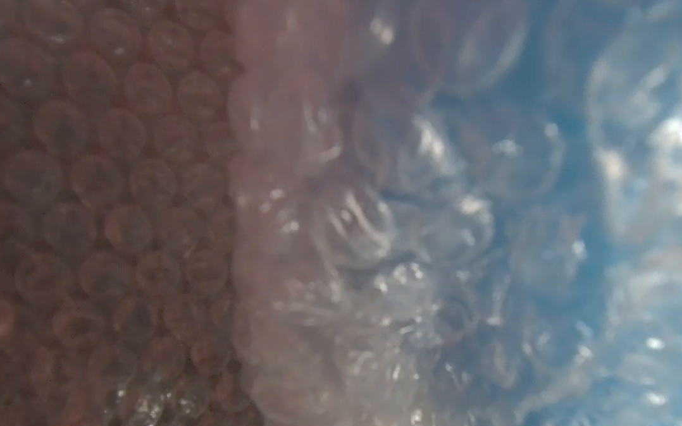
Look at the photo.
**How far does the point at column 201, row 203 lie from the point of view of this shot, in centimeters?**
10.3 cm

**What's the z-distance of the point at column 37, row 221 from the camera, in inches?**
3.7 in

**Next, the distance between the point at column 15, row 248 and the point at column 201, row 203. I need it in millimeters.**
35 mm

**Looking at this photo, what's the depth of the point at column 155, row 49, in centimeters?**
10.0 cm

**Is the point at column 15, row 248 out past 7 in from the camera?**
No

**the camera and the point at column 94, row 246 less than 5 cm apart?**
No

